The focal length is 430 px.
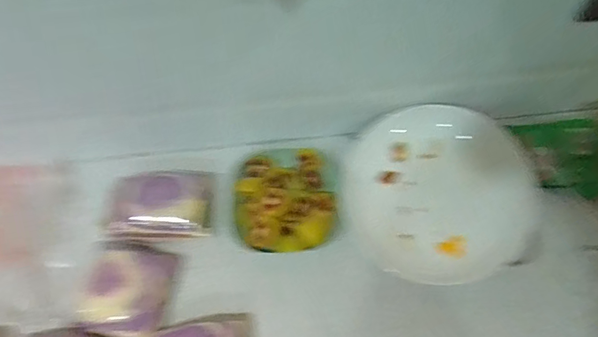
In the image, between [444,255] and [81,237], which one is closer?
[444,255]

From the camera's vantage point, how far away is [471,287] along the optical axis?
478 millimetres

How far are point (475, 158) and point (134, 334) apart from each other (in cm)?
45.1

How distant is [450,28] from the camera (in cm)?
48.1

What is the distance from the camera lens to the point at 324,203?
0.53 meters

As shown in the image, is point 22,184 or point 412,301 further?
point 22,184

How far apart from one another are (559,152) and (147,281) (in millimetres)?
550

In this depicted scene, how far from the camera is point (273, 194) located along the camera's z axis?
522mm

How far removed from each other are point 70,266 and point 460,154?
511mm

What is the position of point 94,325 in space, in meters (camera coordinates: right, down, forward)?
(-0.228, 0.175, 0.478)

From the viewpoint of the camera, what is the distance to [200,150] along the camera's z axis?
2.028 ft

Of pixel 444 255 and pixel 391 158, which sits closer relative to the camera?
pixel 444 255

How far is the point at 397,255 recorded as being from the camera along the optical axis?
1.674 feet

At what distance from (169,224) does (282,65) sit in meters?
0.24

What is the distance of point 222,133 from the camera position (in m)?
0.61

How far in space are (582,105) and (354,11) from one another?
30.9cm

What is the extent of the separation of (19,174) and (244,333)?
36.2cm

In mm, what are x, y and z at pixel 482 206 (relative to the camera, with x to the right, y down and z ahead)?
(223, 47, 521)

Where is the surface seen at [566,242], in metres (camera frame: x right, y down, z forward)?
(0.318, 0.088, 0.509)

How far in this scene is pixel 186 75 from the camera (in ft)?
1.90

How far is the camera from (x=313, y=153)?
0.56 metres
